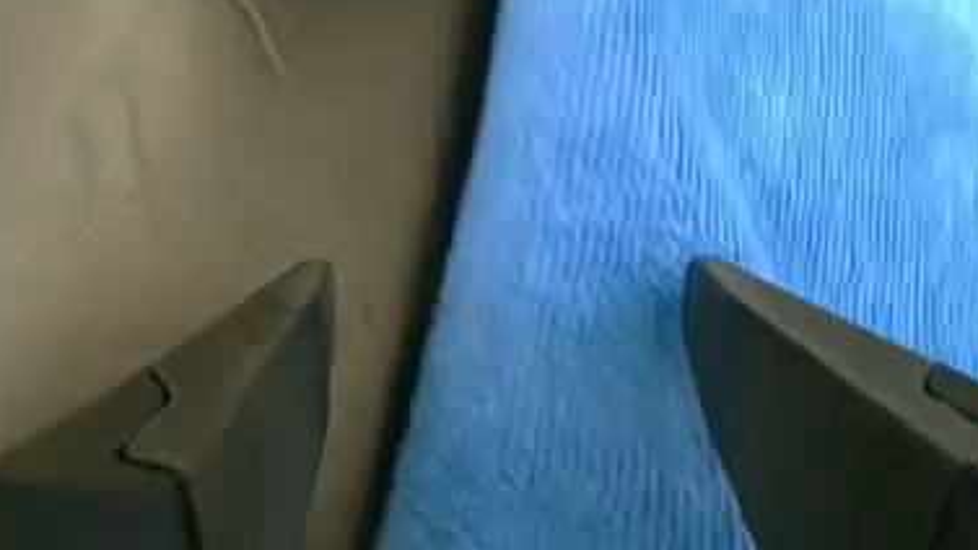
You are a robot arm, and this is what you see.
> For a straight-on approach to the blue towel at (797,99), what lateral and vertical repositioning does the gripper need first? A rough figure will do. Don't use digits.
Right by five centimetres; up by two centimetres
> Going 8 centimetres along the direction the fingers point: short of the blue towel still?
No
